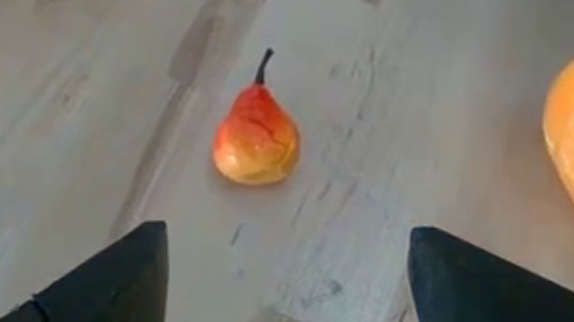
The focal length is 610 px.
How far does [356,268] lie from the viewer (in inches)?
8.63

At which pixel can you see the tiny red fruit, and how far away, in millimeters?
[258, 138], 205 millimeters

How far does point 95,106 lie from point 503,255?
16.0cm

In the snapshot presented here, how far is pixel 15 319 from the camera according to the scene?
68 millimetres

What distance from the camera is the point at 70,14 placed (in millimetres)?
240

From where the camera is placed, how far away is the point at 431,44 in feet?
0.815

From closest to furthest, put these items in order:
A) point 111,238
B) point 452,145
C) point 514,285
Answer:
point 514,285 < point 111,238 < point 452,145

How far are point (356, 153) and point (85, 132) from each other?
103 mm

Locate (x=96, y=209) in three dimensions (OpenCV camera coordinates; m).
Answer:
(-0.070, 0.018, 0.218)

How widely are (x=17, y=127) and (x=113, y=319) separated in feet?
0.572

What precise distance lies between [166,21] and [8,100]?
2.74 inches

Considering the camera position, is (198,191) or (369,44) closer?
(198,191)

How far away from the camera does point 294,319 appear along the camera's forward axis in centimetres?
21.2

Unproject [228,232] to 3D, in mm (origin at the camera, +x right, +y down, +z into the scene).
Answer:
(-21, 26, 219)

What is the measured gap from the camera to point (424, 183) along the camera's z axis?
23.1cm

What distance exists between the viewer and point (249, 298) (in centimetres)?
21.3

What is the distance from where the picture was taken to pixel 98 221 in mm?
216

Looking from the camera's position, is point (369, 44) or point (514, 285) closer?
point (514, 285)
